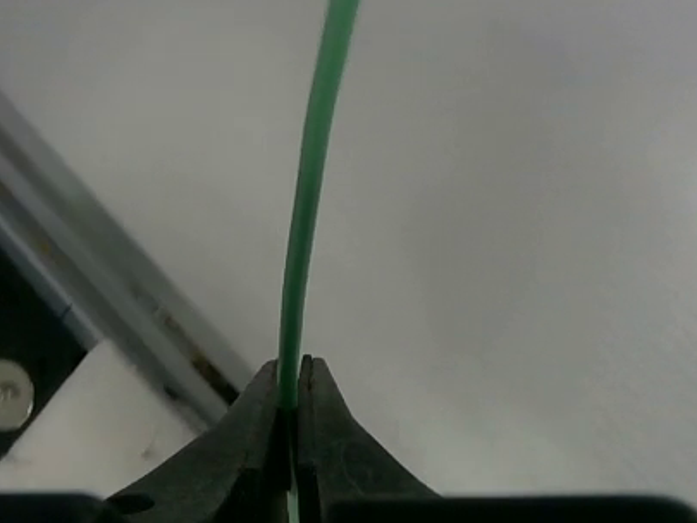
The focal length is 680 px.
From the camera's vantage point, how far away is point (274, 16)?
0.859 feet

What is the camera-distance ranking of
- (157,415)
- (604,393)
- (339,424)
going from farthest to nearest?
(157,415) → (604,393) → (339,424)

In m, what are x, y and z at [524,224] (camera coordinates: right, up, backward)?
(0.058, 0.012, -0.230)

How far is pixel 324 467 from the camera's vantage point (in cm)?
8.5

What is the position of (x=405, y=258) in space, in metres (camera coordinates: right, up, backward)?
(0.020, 0.001, -0.241)

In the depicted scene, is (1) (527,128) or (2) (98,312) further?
(2) (98,312)

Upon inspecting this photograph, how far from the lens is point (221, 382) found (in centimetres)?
25.9

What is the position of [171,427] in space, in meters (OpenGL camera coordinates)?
(-0.070, -0.065, -0.262)

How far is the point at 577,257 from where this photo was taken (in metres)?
0.224

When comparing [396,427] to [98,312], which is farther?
[98,312]

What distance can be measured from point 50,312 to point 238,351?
87 millimetres

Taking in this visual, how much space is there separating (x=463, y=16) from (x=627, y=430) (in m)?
0.149

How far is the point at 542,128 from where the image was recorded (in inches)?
9.07

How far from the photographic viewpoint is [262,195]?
25.9 centimetres

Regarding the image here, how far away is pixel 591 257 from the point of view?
22.3 cm

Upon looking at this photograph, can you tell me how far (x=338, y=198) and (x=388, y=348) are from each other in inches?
2.25

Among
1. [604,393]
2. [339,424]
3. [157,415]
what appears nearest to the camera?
[339,424]

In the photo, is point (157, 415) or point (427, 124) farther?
point (157, 415)

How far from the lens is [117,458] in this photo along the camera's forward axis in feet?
0.879

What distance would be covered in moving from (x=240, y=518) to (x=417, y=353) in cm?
17.4

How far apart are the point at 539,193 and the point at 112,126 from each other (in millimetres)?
173

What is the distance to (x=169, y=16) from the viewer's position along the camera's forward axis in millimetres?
276

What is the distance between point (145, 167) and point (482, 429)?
16.5cm
